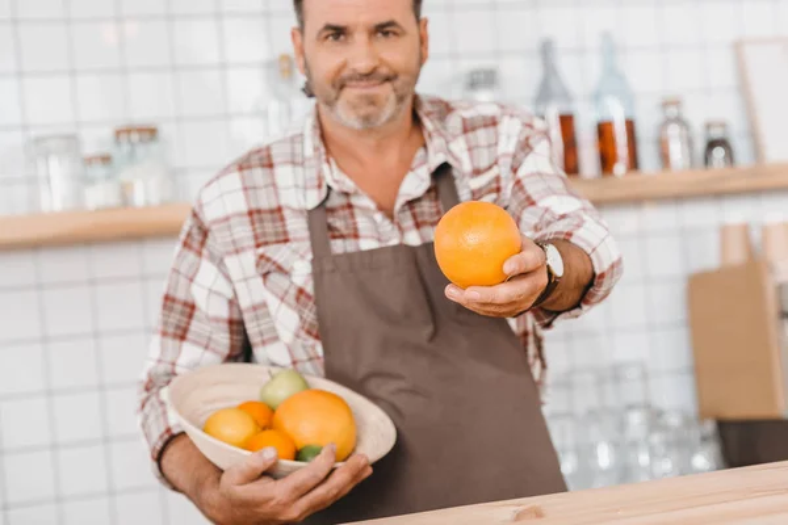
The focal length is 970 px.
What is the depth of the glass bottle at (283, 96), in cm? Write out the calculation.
Endpoints: (281, 53), (289, 132)
Physical size ≈ 17.8 cm
Apparent size = √((289 − 281)² + (132 − 53)²) = 79 px
Depth = focal length × physical size ÷ apparent size = 970 × 17.8 ÷ 79 = 218.6 cm
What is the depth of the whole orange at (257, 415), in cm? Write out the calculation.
Endpoints: (243, 402), (270, 427)
Physical size ≈ 4.4 cm
Apparent size = √((270 − 243)² + (427 − 402)²) = 37 px
Depth = focal length × physical size ÷ apparent size = 970 × 4.4 ÷ 37 = 115.4 cm
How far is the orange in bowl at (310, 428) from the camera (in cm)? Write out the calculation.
Endpoints: (272, 425), (356, 425)
Physical size ≈ 9.4 cm
Apparent size = 356 − 272 = 84 px
Depth = focal length × physical size ÷ apparent size = 970 × 9.4 ÷ 84 = 108.5 cm
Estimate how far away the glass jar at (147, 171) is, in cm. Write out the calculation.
Endpoints: (134, 125), (150, 205)
Physical size ≈ 17.1 cm
Apparent size = √((150 − 134)² + (205 − 125)²) = 82 px
Depth = focal length × physical size ÷ apparent size = 970 × 17.1 ÷ 82 = 202.3 cm
